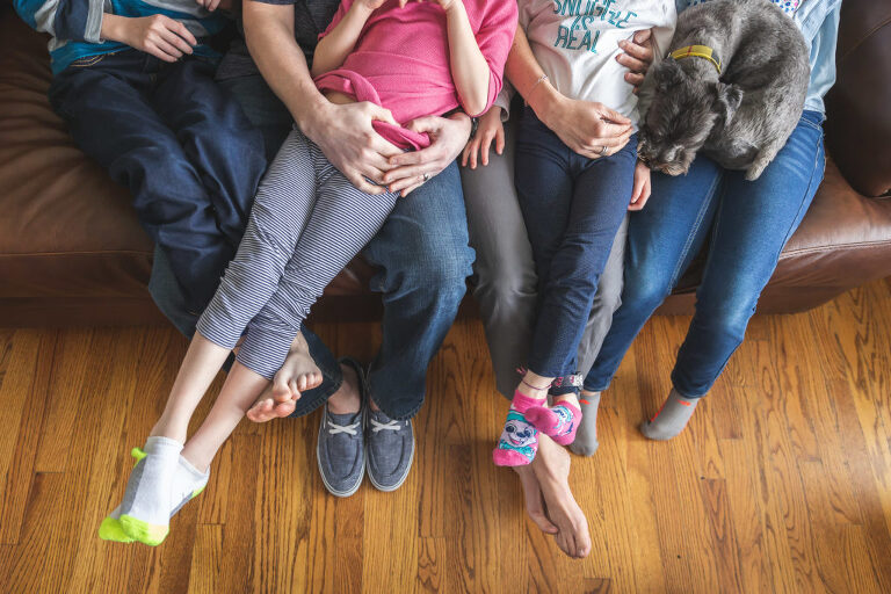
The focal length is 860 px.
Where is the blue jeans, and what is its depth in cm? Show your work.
Pixel: (400, 276)
Opposite edges: (240, 77), (433, 355)
Size in pixels = √((433 − 240)² + (355 − 77)²) = 338 px
Physical size ≈ 61.7 cm
Depth = focal length × physical size ÷ size in pixels = 860 × 61.7 ÷ 338 = 157.0 cm
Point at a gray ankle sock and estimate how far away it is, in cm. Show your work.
Pixel: (587, 426)
Opposite edges: (584, 455), (594, 392)
Size in pixels = √((594 − 584)² + (455 − 392)²) = 64 px
Physical size ≈ 13.2 cm
Depth = focal length × physical size ÷ size in pixels = 860 × 13.2 ÷ 64 = 177.4 cm
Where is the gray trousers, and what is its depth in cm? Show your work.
Pixel: (519, 270)
Opposite edges: (482, 166), (584, 375)
Size in pixels = √((584 − 482)² + (375 − 166)²) = 233 px
Physical size ≈ 43.1 cm
Depth = focal length × physical size ÷ size in pixels = 860 × 43.1 ÷ 233 = 159.1 cm
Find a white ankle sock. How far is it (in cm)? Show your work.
Pixel: (151, 492)
Opposite edges: (139, 540), (164, 437)
Size in pixels = √((164 − 139)² + (540 − 437)²) = 106 px
Physical size ≈ 17.2 cm
Depth = focal length × physical size ÷ size in pixels = 860 × 17.2 ÷ 106 = 139.5 cm
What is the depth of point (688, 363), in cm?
169.1
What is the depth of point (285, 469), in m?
1.78
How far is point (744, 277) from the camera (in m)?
1.58
